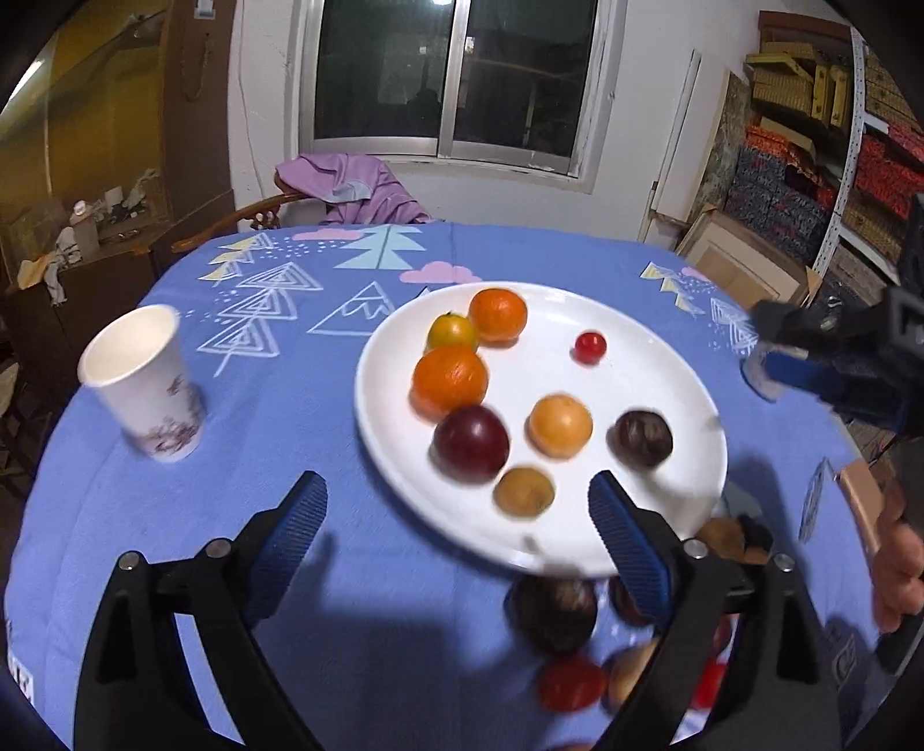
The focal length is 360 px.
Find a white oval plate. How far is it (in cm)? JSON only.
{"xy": [640, 374], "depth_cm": 27.7}
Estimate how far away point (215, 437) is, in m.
0.198
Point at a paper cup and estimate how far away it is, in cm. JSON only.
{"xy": [168, 415], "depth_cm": 15.8}
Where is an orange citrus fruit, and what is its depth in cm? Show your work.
Pixel: (450, 376)
Endpoints: (409, 394), (484, 364)
Size in pixels = √((484 − 409)² + (394 − 364)²) = 81 px
Real size ≈ 4.8 cm
Distance = focal length × real size ÷ size in pixels = 360 × 4.8 ÷ 81 = 21.3 cm
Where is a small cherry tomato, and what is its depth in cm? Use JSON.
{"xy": [588, 350], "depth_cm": 27.4}
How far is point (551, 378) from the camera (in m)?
0.269
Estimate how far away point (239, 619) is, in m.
0.047
